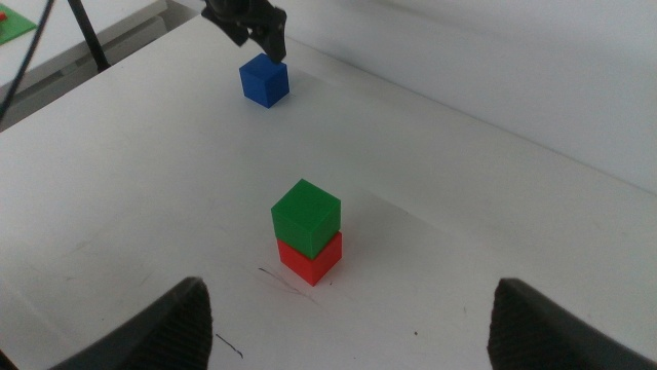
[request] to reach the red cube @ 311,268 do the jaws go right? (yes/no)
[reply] no
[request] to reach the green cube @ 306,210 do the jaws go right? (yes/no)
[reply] no
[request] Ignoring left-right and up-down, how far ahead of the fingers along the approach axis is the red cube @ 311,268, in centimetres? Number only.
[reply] 33
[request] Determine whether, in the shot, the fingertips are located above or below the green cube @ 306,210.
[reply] below
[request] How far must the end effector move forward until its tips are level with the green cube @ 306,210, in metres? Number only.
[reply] 0.31
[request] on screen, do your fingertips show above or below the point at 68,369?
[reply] above
